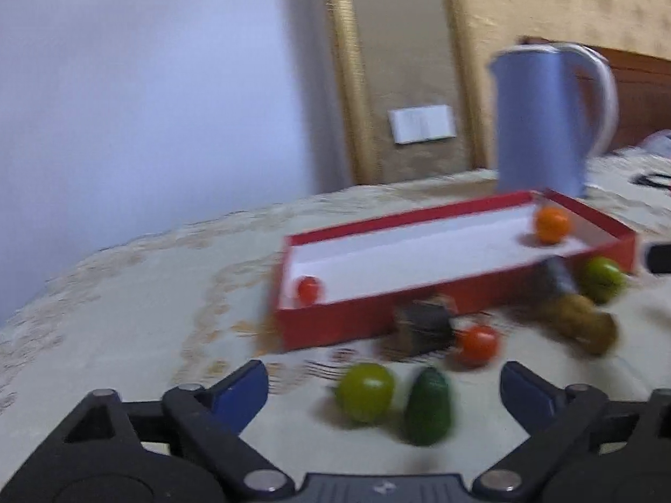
Along the camera's viewing axis, the red tomato at 480,341 is twenty-four centimetres out.
From the viewpoint of this photo, the dark green fruit at 428,414 is nineteen centimetres away.
The physical width of the dark green fruit at 428,414 comes out to two centimetres.
